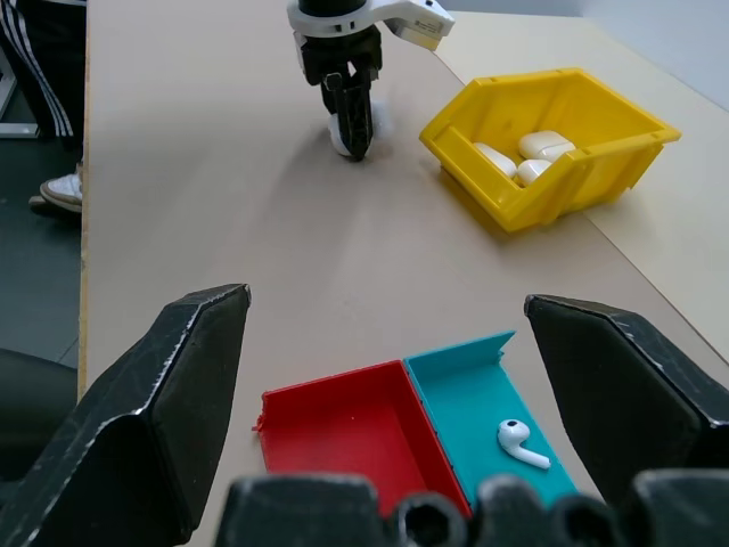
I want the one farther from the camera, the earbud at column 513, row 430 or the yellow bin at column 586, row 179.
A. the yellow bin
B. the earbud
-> A.
